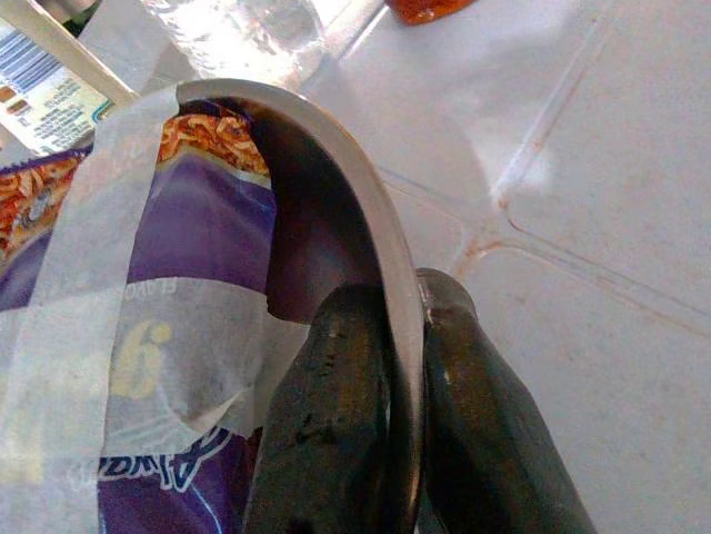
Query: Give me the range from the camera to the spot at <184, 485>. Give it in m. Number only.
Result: 0.085
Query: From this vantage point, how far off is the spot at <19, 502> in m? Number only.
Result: 0.090
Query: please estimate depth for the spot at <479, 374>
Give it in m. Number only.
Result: 0.061
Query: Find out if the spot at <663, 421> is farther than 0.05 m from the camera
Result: yes
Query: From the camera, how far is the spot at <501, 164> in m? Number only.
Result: 0.134
